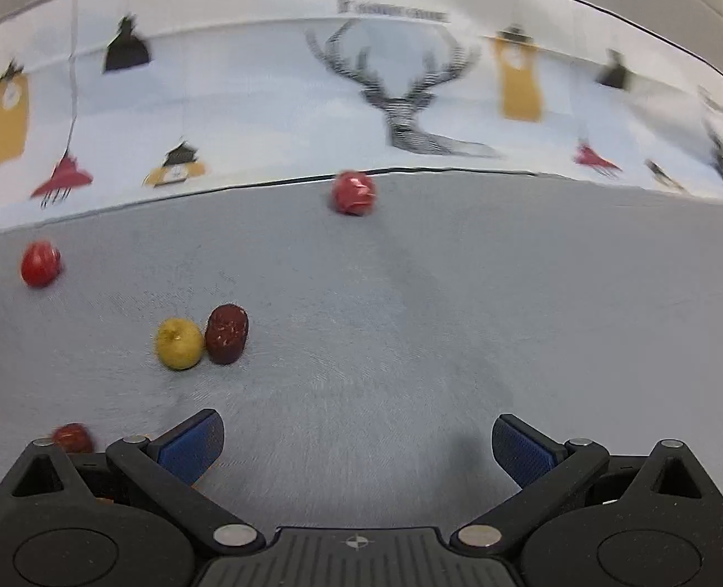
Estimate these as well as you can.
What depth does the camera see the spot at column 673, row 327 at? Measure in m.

0.222 m.

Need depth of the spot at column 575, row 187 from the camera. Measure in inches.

14.6 in.

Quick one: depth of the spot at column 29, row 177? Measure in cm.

32.5 cm.

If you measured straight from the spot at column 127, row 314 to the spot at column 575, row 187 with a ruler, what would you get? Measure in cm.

40.1 cm.

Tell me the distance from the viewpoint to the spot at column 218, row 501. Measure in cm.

13.5 cm.

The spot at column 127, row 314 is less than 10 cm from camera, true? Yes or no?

No.

